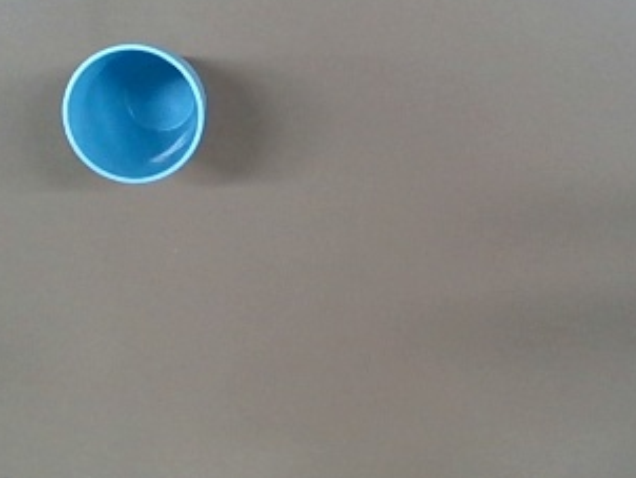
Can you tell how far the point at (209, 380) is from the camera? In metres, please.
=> 0.607 metres
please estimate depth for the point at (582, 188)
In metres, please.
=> 0.579 metres
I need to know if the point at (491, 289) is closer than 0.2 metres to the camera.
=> No
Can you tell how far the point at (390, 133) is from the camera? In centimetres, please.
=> 56.4 centimetres
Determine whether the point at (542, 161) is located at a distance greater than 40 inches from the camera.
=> No
